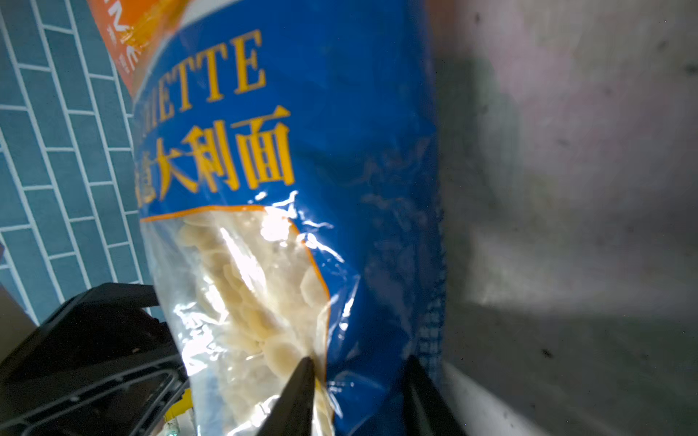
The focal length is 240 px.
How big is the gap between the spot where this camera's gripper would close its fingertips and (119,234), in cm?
68.0

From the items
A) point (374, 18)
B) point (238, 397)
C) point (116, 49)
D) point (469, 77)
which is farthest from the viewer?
point (116, 49)

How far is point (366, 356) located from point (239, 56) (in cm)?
7.9

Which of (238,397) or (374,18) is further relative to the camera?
(238,397)

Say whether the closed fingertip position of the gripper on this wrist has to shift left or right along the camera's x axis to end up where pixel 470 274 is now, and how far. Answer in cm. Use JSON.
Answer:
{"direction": "right", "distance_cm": 4.2}

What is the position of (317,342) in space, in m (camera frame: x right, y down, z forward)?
(-0.011, 0.031, 0.070)

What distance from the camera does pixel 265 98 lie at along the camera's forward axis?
5.8 centimetres

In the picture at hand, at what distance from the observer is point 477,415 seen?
96mm

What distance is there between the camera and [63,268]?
490mm

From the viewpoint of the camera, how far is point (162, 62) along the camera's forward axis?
2.96 inches

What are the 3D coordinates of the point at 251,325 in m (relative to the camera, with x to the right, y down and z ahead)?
(-0.036, 0.032, 0.086)

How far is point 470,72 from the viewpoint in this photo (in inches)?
2.93

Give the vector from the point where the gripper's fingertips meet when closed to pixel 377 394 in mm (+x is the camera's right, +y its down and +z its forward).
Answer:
(7, -7, -27)

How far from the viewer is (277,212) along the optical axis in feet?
0.211

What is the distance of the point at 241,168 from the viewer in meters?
0.064

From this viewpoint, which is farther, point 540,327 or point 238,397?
point 238,397

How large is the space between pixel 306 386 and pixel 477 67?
0.331 feet

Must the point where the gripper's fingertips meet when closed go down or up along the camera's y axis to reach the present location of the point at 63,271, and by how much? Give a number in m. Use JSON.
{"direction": "down", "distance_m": 0.031}

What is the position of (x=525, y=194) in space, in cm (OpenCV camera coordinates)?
(4.9, -0.9, 7.1)

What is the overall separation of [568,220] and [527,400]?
2.28 inches

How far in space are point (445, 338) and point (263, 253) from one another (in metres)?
0.077

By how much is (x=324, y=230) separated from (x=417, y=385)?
47 mm

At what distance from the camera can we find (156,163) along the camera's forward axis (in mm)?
82

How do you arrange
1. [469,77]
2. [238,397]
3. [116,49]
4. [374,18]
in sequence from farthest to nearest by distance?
[116,49]
[238,397]
[469,77]
[374,18]

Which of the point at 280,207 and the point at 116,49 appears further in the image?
the point at 116,49

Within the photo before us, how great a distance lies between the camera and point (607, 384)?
6.5cm

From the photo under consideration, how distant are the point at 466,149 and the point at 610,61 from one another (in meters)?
0.034
